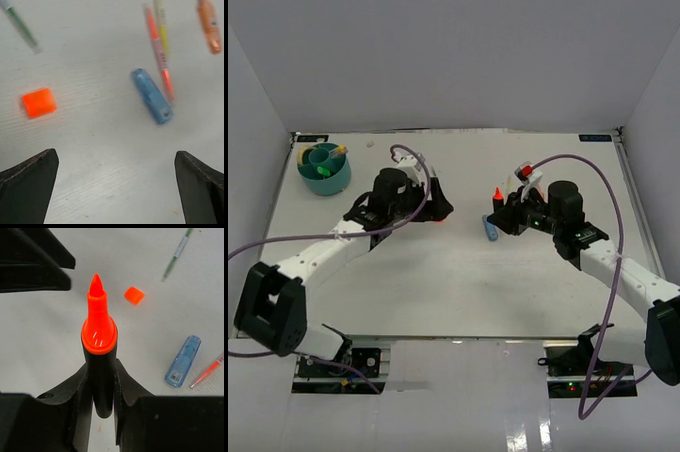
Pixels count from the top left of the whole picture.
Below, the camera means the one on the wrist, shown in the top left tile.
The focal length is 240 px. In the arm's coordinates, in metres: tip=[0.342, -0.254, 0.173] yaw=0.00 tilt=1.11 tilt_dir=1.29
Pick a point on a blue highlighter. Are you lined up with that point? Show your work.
Blue highlighter: at (150, 96)
Spot straight below the gripper: (59, 159)
Offset right in the image ≈ 0.118 m
Offset up in the image ≈ 0.088 m
Image right, in the arm's axes = (cos(yaw), sin(yaw)) = (cos(0.00), sin(0.00)) = (1.000, 0.000)
Image up, in the arm's axes = (-sin(yaw), cos(yaw)) = (0.000, 1.000)
Move = offset right · image right + offset up · image up = 0.118 · (1.000, 0.000) + 0.088 · (0.000, 1.000) = (0.118, 0.088) m
New position = tip + move = (0.342, -0.254) + (0.118, 0.088) = (0.460, -0.166) m
Length of the move = √(0.118² + 0.088²) = 0.147 m
Lined up (within 0.02 m)? 0.147 ≥ 0.02, so no
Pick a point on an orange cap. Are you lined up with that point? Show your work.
Orange cap: at (38, 102)
Spot straight below the gripper: (59, 159)
Offset right in the image ≈ -0.028 m
Offset up in the image ≈ 0.064 m
Image right, in the arm's axes = (cos(yaw), sin(yaw)) = (cos(0.00), sin(0.00)) = (1.000, 0.000)
Image up, in the arm's axes = (-sin(yaw), cos(yaw)) = (0.000, 1.000)
Move = offset right · image right + offset up · image up = -0.028 · (1.000, 0.000) + 0.064 · (0.000, 1.000) = (-0.028, 0.064) m
New position = tip + move = (0.342, -0.254) + (-0.028, 0.064) = (0.314, -0.190) m
Length of the move = √((-0.028)² + 0.064²) = 0.070 m
Lined up (within 0.02 m)? 0.070 ≥ 0.02, so no
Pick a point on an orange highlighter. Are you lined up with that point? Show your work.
Orange highlighter: at (209, 25)
Spot straight below the gripper: (59, 159)
Offset right in the image ≈ 0.243 m
Offset up in the image ≈ 0.234 m
Image right, in the arm's axes = (cos(yaw), sin(yaw)) = (cos(0.00), sin(0.00)) = (1.000, 0.000)
Image up, in the arm's axes = (-sin(yaw), cos(yaw)) = (0.000, 1.000)
Move = offset right · image right + offset up · image up = 0.243 · (1.000, 0.000) + 0.234 · (0.000, 1.000) = (0.243, 0.234) m
New position = tip + move = (0.342, -0.254) + (0.243, 0.234) = (0.585, -0.020) m
Length of the move = √(0.243² + 0.234²) = 0.337 m
Lined up (within 0.02 m)? 0.337 ≥ 0.02, so no
